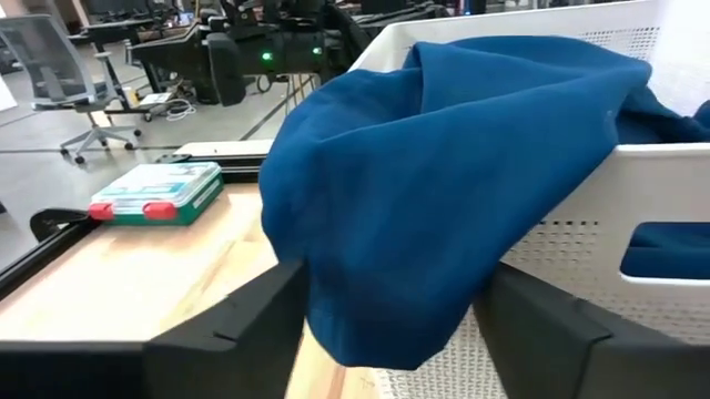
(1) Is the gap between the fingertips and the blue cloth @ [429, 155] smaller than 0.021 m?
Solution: no
